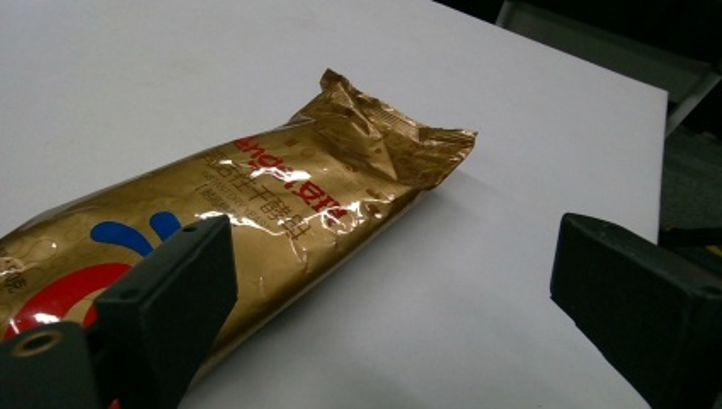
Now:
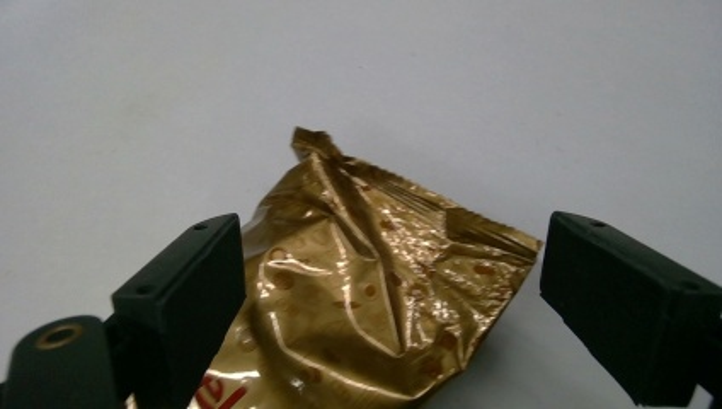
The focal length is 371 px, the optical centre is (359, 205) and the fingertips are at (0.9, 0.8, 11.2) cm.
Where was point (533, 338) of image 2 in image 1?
[458, 202]
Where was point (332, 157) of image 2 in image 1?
[351, 89]
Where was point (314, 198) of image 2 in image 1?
[339, 108]
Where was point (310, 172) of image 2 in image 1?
[337, 92]
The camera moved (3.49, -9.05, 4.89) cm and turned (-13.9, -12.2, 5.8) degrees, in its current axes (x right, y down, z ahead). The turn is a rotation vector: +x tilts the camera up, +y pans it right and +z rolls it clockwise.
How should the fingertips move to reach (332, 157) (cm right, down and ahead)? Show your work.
Match in image 1: (351, 89)
Lens distortion: small
Corrected for the turn = (351, 89) rotated by (13.9, 12.2, -5.8) degrees = (416, -26)
Parallax in y = -26 − 157 = -183 px
Pixels from centre = -26 − 205 = -231 px
Depth = (focal length × move down − pixels from centre × move ahead) / parallax = (371 × (-9.05) − (-231) × 4.89) / (-183) = (-3357.55 − (-1129.59)) / (-183) = -2227.96 / (-183) = 12.2 cm
Right of the camera = (x − centre x) × depth / focal length = (332 − 359) × 12.2 / 371 = -0.9 cm
Down from the camera = (y − centre y) × depth / focal length = (157 − 205) × 12.2 / 371 = -1.6 cm
From the fingertips = (right, down, depth) − fingertips = (-0.9, -1.6, 12.2) − (0.9, 0.8, 11.2) = (-1.8, -2.4, 1.0) cm
If I closed now, would that point be between the fingertips? no
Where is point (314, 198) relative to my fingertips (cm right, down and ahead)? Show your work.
Match in image 1: (339, 108)
Lens distortion: small
Corrected for the turn = (339, 108) rotated by (13.9, 12.2, -5.8) degrees = (405, 0)
Parallax in y = 0 − 198 = -198 px
Pixels from centre = 0 − 205 = -205 px
Depth = (focal length × move down − pixels from centre × move ahead) / parallax = (371 × (-9.05) − (-205) × 4.89) / (-198) = (-3357.55 − (-1002.45)) / (-198) = -2355.1 / (-198) = 11.9 cm
Right of the camera = (x − centre x) × depth / focal length = (314 − 359) × 11.9 / 371 = -1.4 cm
Down from the camera = (y − centre y) × depth / focal length = (198 − 205) × 11.9 / 371 = -0.2 cm
From the fingertips = (right, down, depth) − fingertips = (-1.4, -0.2, 11.9) − (0.9, 0.8, 11.2) = (-2.3, -1.0, 0.7) cm
If I closed now, would that point be between the fingertips? maybe
